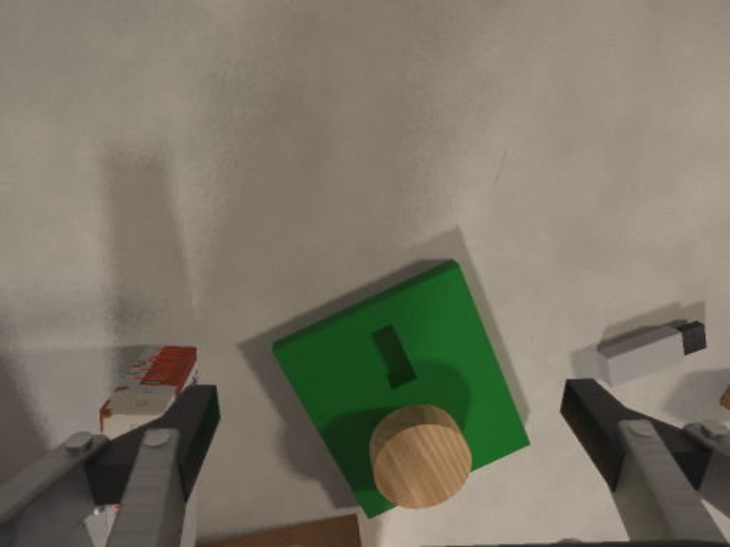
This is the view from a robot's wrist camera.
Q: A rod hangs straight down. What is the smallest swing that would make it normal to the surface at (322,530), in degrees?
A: 90
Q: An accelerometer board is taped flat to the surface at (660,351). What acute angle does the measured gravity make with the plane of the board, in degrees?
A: 90
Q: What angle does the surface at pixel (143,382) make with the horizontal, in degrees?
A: 90
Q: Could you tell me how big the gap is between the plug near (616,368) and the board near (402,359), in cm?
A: 4.2
